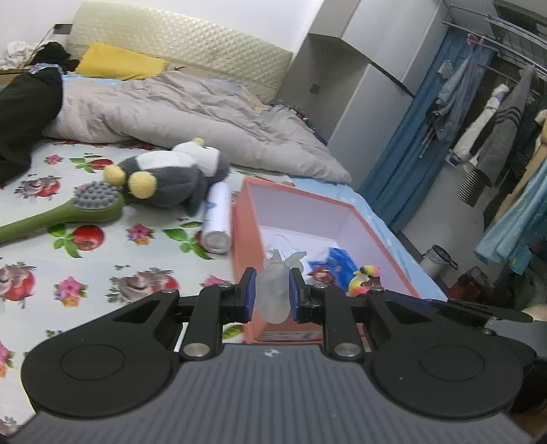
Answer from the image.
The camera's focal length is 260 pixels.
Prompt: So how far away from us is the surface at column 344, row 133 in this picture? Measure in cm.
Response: 209.7 cm.

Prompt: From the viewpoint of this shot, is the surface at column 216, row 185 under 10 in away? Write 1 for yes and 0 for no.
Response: 0

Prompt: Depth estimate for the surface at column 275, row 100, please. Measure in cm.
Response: 212.1 cm.

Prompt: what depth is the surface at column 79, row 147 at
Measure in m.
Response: 0.559 m.

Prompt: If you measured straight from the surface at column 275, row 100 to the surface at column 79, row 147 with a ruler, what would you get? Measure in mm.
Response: 1855 mm.

